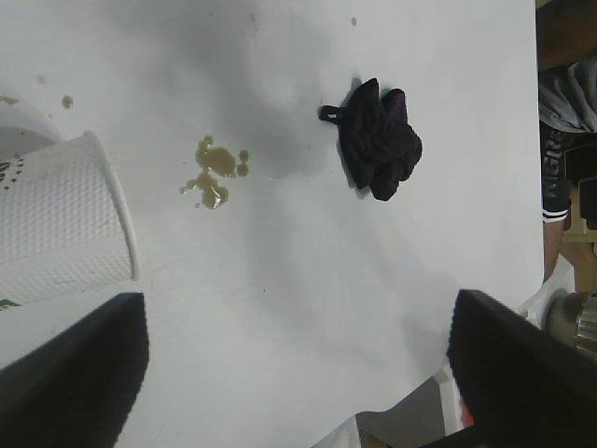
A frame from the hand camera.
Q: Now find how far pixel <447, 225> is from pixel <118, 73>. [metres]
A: 0.440 m.
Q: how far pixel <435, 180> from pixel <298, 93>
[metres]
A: 0.241 m.
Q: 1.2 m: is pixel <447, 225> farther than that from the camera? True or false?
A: False.
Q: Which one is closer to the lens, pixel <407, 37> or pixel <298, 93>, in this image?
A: Pixel <298, 93>.
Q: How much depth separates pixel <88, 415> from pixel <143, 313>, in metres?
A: 0.026 m.
